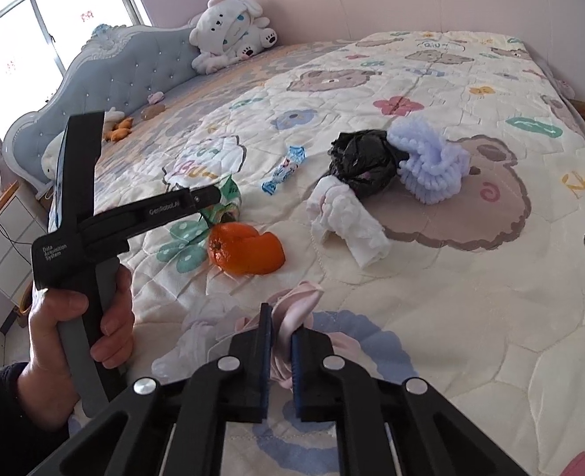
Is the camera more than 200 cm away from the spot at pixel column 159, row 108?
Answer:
No
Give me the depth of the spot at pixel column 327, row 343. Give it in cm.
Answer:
9.8 cm
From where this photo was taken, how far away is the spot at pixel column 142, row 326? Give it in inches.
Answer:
7.7 in
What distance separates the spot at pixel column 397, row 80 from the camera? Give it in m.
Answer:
0.481 m
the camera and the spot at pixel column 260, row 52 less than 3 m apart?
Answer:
Yes
